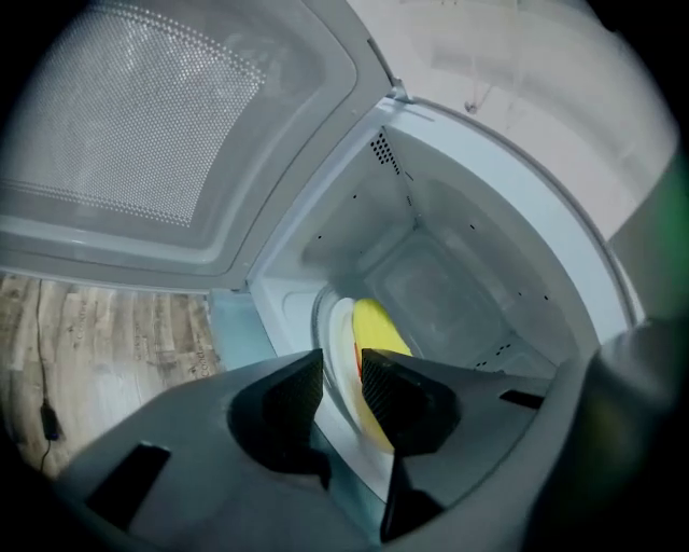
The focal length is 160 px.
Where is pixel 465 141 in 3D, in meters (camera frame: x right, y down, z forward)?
(0.073, -0.078, 0.067)

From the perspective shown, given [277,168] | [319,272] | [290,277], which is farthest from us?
[319,272]

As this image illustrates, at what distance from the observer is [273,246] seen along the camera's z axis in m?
0.143

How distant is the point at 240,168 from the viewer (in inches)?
3.34

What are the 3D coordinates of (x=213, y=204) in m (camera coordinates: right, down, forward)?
(-0.091, -0.048, 0.093)

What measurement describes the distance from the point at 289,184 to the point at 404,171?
0.114m

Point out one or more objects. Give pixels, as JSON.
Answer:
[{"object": "corn", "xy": [378, 326]}, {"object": "white plate", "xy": [336, 329]}]

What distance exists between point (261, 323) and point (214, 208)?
12.3 cm

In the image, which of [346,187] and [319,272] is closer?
[346,187]

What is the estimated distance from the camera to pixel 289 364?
0.072 metres

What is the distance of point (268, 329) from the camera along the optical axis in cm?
14.0

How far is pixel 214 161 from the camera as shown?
0.073 m

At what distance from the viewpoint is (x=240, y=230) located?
117 millimetres

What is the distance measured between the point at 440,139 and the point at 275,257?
16.2 cm

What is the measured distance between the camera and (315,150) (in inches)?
3.84

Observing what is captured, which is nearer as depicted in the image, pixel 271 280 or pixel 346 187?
pixel 346 187

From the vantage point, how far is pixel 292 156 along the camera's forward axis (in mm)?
94

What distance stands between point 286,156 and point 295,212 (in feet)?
0.147
